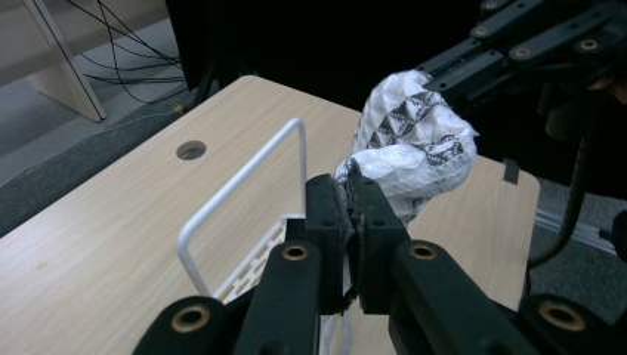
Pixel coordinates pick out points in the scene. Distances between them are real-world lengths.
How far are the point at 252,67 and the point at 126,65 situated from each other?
0.918 metres

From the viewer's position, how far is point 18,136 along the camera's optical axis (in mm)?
1475

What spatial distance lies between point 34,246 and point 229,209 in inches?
9.79

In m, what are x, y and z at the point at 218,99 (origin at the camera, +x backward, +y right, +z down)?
(-0.642, -0.191, -0.156)

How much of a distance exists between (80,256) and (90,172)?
44.90 inches

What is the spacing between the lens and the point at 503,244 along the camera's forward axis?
0.428m

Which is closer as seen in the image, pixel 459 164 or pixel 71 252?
pixel 459 164

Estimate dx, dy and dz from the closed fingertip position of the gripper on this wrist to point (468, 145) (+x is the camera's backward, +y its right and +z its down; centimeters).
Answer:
(-1.7, 5.3, -2.1)

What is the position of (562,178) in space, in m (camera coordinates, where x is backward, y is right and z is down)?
(-1.187, 0.928, 0.002)

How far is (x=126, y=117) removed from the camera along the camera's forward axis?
5.195 feet

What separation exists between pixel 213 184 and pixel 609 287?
1.334 meters

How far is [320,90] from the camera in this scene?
134.9 centimetres

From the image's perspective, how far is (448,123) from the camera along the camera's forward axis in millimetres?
133

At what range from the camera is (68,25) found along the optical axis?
51.52 inches

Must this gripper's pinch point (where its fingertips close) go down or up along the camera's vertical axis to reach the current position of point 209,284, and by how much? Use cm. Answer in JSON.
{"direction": "down", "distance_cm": 12.0}

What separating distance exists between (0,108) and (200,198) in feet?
6.108

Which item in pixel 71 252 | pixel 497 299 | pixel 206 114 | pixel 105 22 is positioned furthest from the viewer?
pixel 105 22

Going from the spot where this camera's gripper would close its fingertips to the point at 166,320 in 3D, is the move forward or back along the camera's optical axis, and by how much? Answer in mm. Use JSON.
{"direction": "back", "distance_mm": 59}

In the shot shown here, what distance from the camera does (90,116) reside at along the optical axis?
1.553 meters

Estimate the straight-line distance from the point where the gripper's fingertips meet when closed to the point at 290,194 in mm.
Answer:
367

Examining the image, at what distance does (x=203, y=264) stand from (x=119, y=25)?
1.527 m

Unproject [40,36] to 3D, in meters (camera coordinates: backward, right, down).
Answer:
(-1.258, -1.077, -0.559)

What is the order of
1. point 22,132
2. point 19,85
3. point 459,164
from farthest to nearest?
point 19,85, point 22,132, point 459,164

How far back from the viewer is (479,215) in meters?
0.460

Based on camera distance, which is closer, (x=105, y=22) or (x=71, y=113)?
(x=105, y=22)

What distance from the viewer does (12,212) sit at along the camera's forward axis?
1193 millimetres

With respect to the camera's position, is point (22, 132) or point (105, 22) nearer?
point (105, 22)
